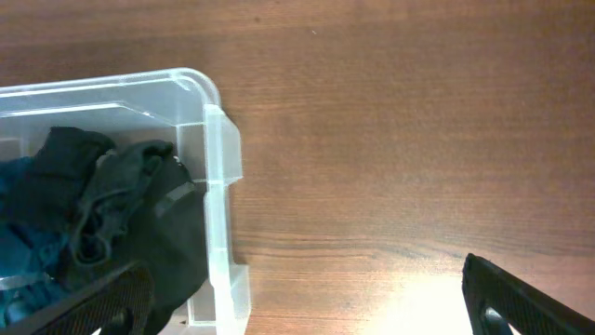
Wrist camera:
side-to-side offset of the black garment near (42, 196) from fingertips
Give it in millimeters. -> 249 mm left
In this picture, how far from the camera is the black garment near (42, 196)? Give it in millimeters. -> around 293 mm
